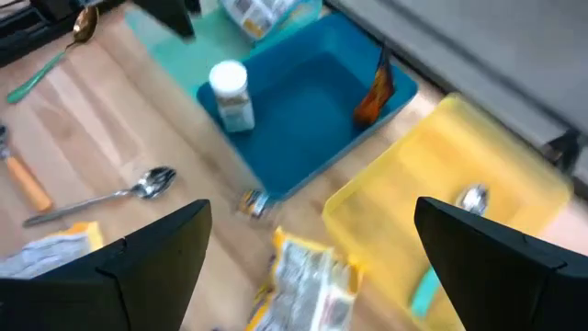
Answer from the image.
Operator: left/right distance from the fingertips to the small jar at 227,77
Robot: Something like 88 mm left.
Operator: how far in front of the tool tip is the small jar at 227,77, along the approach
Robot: 270 mm in the pointing direction.
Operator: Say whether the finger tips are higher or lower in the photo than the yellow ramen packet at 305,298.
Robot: The finger tips are higher in the photo.
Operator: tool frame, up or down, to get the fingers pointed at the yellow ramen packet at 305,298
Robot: In the end effector's frame, the vertical direction toward the yellow ramen packet at 305,298 is down.
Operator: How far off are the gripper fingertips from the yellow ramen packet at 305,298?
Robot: The fingertips are 234 mm from the yellow ramen packet at 305,298.
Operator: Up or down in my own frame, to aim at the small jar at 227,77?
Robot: I'd say up.
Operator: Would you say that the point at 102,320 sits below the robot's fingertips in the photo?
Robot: Yes.
